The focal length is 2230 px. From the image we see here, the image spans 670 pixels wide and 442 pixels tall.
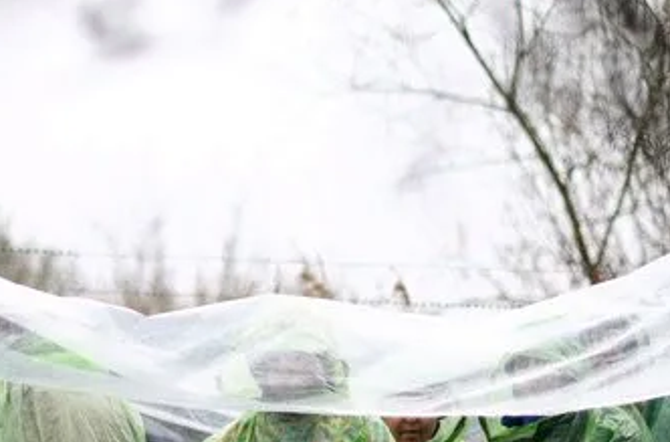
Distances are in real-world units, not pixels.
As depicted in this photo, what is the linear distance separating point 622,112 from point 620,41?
1.55 feet

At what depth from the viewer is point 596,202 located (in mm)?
13918

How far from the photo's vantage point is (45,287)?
9.03m

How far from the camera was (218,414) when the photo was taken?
707 cm

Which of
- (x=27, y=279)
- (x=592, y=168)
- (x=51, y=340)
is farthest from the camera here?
(x=592, y=168)

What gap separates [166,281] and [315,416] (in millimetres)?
4865

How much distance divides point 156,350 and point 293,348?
1.18ft

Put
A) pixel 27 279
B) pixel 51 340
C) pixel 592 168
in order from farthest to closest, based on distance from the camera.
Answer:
pixel 592 168 → pixel 27 279 → pixel 51 340

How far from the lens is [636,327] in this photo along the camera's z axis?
226 inches

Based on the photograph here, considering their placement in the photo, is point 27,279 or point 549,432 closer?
point 549,432

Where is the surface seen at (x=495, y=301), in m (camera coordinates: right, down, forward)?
(0.89, 0.45, 12.34)

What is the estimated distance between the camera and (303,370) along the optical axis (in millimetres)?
5678

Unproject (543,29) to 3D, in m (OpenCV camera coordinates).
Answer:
(1.30, -1.20, 13.95)

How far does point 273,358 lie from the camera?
5.71 meters

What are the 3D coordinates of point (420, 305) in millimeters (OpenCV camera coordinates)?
(403, 398, 10461)

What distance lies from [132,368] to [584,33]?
29.2ft

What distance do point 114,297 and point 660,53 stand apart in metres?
5.57

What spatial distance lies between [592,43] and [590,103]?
39 cm

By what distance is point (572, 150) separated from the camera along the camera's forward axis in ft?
46.0

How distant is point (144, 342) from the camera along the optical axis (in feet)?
18.6

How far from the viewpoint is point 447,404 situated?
18.3ft

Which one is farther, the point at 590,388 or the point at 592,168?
the point at 592,168
